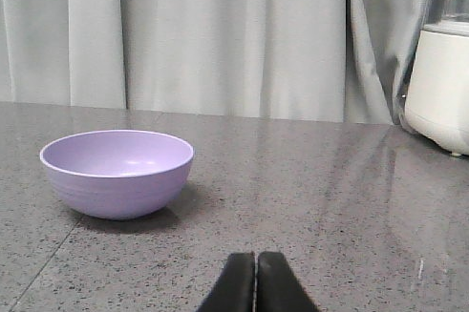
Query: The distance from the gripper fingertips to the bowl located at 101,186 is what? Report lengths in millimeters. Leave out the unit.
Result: 286
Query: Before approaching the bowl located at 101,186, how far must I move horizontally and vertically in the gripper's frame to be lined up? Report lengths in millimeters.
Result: left: 121 and down: 78
